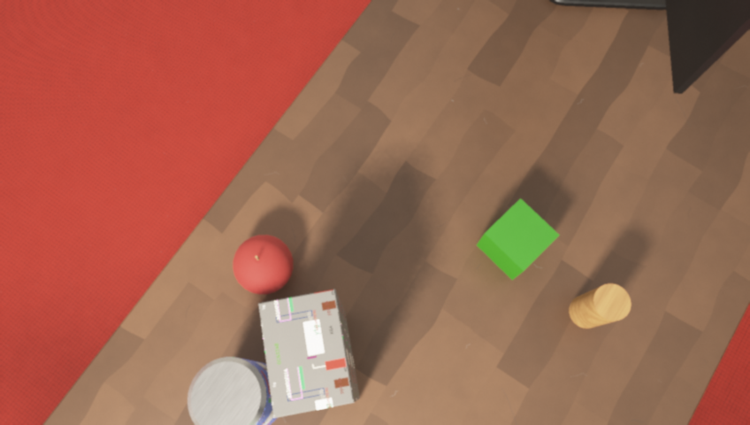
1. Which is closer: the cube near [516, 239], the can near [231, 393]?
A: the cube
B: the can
B: the can
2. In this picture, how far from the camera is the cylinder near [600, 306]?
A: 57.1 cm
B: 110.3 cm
A: 57.1 cm
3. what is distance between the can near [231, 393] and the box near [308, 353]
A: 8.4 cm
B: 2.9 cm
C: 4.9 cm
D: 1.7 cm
A: 8.4 cm
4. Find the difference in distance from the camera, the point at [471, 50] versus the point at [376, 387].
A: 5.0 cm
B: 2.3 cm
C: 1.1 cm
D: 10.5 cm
D: 10.5 cm
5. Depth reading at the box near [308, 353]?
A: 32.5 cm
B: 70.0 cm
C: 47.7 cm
C: 47.7 cm
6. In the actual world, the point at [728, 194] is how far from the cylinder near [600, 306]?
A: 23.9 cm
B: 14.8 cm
A: 23.9 cm
